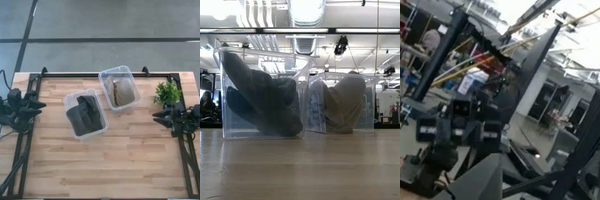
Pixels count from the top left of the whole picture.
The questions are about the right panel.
**the depth at the point at x=474, y=184?
Options: 3.0 centimetres | 12.5 centimetres | 4.9 centimetres | 7.8 centimetres**
7.8 centimetres

**Which lies at the greater depth: the point at x=516, y=79 or the point at x=442, y=151?
Options: the point at x=442, y=151 | the point at x=516, y=79**
the point at x=516, y=79

**Tell me how far it is between the point at x=516, y=79 and the point at x=442, y=151.
Options: 53.1 centimetres | 26.3 centimetres**
53.1 centimetres

**How far away does the point at x=402, y=185 sit from the point where this was shot?
Options: 150.9 centimetres | 34.1 centimetres | 71.8 centimetres**
71.8 centimetres

**Is it the point at x=442, y=129 or the point at x=447, y=156 that's closer to the camera?
Options: the point at x=447, y=156 | the point at x=442, y=129**
the point at x=442, y=129

**What's the distance from my viewpoint to the point at x=484, y=122?
Options: 42.3 centimetres | 94.8 centimetres | 63.3 centimetres | 142.1 centimetres**
63.3 centimetres

